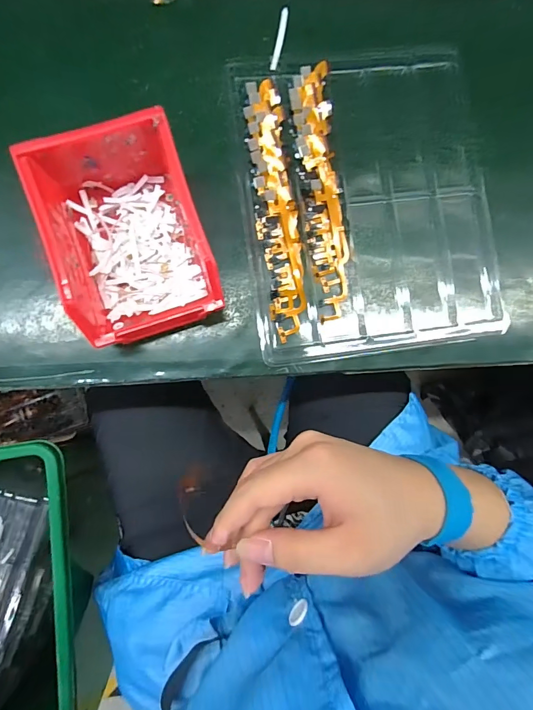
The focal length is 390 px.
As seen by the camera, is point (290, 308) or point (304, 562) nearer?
point (304, 562)

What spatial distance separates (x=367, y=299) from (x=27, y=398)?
0.81 m

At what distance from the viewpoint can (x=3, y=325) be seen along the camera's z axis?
315mm

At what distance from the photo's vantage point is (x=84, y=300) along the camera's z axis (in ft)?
0.99

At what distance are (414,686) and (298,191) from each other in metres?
0.35

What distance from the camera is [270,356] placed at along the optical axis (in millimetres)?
334

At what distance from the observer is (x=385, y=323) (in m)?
0.35

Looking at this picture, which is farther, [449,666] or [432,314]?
[432,314]

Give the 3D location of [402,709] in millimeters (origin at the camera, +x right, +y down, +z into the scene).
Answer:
(70, 182, 199)

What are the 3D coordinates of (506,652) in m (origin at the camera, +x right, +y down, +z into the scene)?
(0.121, 0.150, 0.198)

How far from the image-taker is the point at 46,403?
0.83 metres

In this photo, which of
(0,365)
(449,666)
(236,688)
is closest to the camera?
(449,666)

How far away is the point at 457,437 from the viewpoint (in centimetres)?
107.8

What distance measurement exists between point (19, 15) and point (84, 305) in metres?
0.26

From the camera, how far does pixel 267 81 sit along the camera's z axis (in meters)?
0.35

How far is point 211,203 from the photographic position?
341 millimetres

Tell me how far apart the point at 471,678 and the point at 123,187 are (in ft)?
1.30

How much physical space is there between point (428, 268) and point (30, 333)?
351mm

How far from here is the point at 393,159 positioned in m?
0.36

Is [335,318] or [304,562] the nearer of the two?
[304,562]

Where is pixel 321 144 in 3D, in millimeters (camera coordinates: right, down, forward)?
(48, -185, 343)

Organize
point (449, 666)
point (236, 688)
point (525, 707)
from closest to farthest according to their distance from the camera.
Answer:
point (525, 707), point (449, 666), point (236, 688)

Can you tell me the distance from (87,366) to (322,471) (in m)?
0.22
